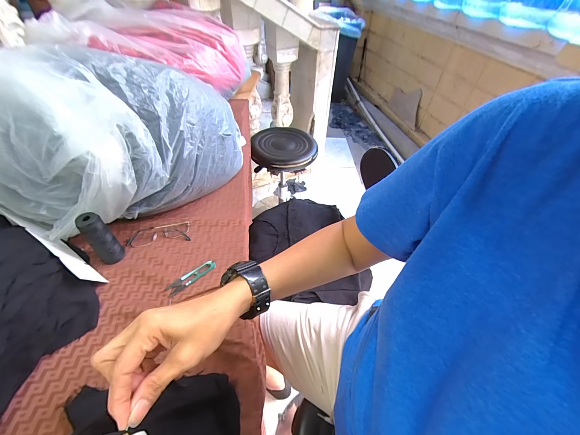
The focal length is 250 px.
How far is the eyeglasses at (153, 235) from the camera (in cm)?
56.1
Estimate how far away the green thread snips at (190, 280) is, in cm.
50.1
